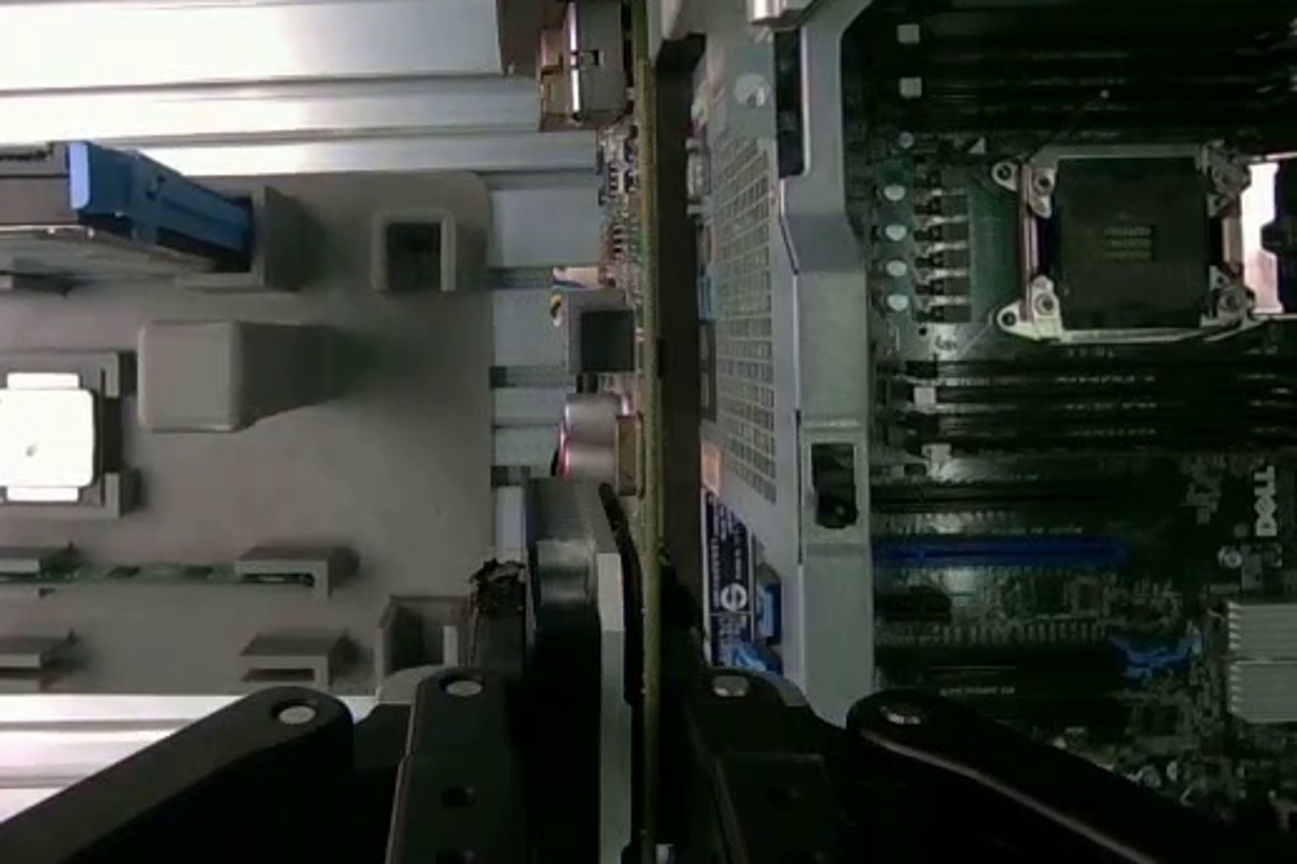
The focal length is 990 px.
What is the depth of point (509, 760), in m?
0.091
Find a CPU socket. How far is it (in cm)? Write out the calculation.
Position in the image: (1127, 229)
Edges: (1019, 245), (1239, 241)
Span in pixels = sqrt((1239 - 1019)^2 + (245 - 241)^2) = 220 px
Physical span: about 8.2 cm
Distance = focal length * physical span / span in pixels = 990 * 8.2 / 220 = 36.9 cm
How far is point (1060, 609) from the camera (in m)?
0.372
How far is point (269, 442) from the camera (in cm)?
39.4
